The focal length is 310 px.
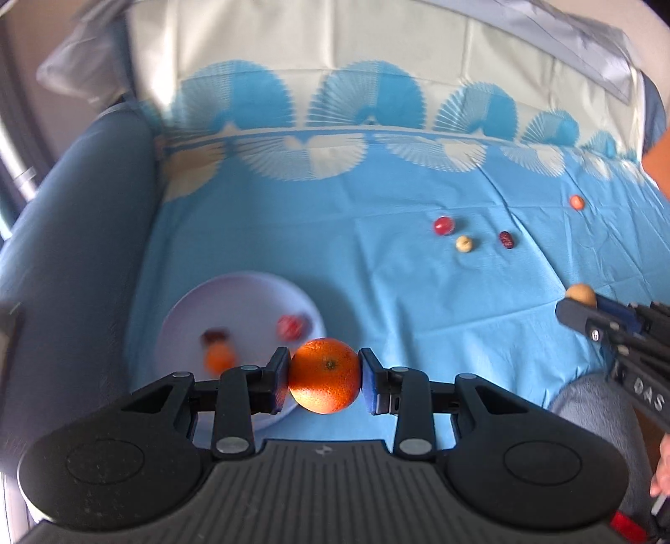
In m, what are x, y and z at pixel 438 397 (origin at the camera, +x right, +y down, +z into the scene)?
(0.037, 0.039, 0.092)

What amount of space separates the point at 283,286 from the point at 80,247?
270 mm

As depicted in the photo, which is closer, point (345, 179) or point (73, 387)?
point (73, 387)

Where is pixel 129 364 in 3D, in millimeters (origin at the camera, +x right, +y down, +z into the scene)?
(-249, 107, 327)

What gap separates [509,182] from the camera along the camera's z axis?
1.890ft

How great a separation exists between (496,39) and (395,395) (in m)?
0.82

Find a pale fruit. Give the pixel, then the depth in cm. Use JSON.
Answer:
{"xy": [464, 244], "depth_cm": 44.6}

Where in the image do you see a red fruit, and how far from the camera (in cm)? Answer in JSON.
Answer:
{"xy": [291, 326], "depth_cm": 35.3}

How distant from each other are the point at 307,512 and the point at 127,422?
51 mm

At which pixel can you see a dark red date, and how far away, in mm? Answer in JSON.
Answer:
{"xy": [506, 239], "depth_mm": 461}

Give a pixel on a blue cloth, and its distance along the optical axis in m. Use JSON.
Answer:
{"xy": [377, 272], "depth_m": 0.434}

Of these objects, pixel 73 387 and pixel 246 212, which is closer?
pixel 73 387

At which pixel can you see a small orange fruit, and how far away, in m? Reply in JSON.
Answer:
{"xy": [219, 359], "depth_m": 0.314}

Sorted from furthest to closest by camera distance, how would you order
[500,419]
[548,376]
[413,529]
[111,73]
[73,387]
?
[111,73] → [548,376] → [73,387] → [500,419] → [413,529]

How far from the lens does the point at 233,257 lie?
44.5 cm

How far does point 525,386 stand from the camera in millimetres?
322

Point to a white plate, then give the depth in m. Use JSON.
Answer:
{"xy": [235, 301], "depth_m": 0.385}

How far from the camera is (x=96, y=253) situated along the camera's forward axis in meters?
0.32

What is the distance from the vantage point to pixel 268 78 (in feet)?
1.70

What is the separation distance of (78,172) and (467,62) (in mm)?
811

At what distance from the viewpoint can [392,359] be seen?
35.2 centimetres

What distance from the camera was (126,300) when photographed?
371 millimetres

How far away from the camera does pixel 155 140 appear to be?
51.3 cm
